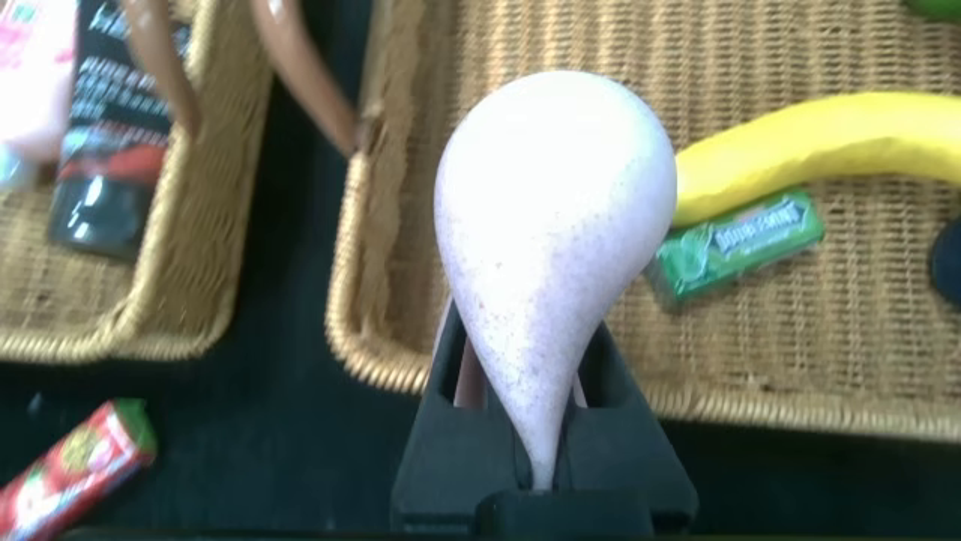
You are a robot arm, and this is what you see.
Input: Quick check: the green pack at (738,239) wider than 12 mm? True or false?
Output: True
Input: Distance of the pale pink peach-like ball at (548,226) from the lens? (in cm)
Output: Approximately 7.7 cm
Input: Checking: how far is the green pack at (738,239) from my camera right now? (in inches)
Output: Approximately 9.1 in
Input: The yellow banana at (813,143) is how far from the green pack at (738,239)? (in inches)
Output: Approximately 2.1 in
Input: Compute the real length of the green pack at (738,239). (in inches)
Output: Approximately 3.3 in
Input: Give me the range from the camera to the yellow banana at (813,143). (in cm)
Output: Approximately 22.2 cm
